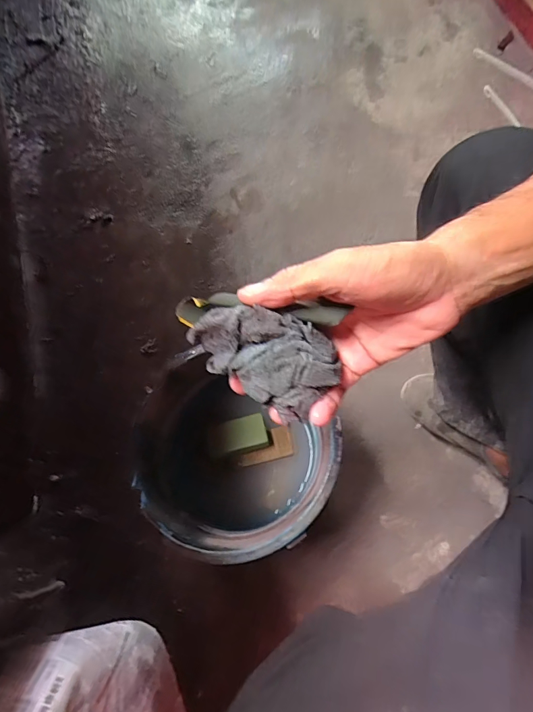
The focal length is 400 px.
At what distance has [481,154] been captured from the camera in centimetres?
34.7

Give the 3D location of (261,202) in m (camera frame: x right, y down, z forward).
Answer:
(-0.011, -0.324, 0.842)

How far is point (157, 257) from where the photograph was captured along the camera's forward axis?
0.83 metres

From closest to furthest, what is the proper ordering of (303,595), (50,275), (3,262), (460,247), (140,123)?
(460,247) < (3,262) < (303,595) < (50,275) < (140,123)

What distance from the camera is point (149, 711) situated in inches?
18.64

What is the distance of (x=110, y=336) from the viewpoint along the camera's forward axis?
2.577 ft

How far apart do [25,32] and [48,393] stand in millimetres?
892

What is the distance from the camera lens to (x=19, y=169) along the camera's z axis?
2.907ft

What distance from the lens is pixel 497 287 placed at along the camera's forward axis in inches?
10.64

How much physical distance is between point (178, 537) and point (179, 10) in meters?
1.14

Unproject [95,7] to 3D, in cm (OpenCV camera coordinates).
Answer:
(-41.5, -84.5, 96.4)

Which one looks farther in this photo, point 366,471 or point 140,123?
point 140,123

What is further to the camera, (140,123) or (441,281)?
(140,123)

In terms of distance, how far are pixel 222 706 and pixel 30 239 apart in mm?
921

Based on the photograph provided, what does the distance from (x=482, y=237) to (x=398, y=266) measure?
0.220 ft

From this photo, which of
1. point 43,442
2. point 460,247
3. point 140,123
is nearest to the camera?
point 460,247

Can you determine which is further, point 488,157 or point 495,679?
point 488,157

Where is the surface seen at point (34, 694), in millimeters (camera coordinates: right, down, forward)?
(-191, 277, 327)

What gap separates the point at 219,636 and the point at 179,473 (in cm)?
27.2

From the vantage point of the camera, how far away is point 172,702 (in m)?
0.54

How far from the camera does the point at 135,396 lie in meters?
0.75

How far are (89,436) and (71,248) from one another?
15.81 inches

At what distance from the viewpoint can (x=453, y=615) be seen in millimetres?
316
